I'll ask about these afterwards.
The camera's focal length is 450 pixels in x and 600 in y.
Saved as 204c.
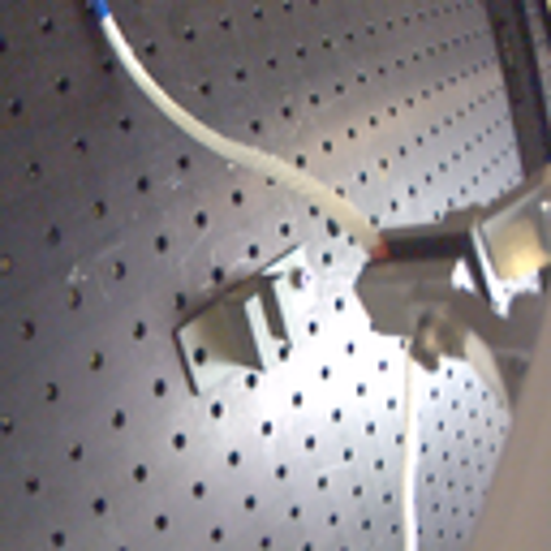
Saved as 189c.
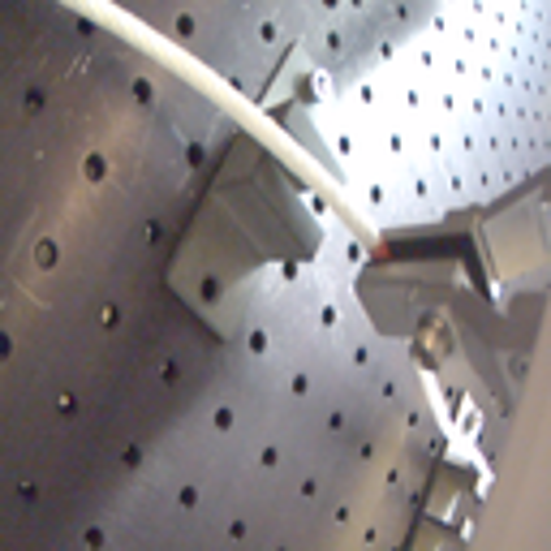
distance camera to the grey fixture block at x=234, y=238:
15.3 centimeters
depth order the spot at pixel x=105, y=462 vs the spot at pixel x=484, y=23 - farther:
the spot at pixel x=484, y=23
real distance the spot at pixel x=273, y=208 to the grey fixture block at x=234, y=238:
2.5 centimeters
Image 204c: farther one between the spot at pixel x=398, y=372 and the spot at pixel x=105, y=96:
the spot at pixel x=398, y=372
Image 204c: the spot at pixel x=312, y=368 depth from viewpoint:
27.9 centimeters
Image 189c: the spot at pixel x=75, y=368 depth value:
12.6 centimeters
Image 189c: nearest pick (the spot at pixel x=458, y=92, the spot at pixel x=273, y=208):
the spot at pixel x=273, y=208
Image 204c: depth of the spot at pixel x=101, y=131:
20.4 centimeters
